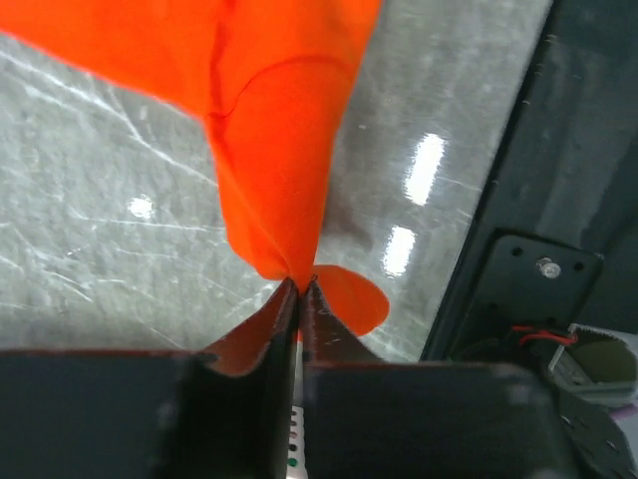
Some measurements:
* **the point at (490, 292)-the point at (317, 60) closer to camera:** The point at (317, 60).
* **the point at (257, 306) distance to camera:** 28 cm.
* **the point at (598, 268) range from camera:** 24 cm.
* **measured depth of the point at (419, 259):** 26 cm.
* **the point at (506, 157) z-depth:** 23 cm.
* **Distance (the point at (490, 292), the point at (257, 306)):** 16 cm.
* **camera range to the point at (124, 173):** 26 cm.
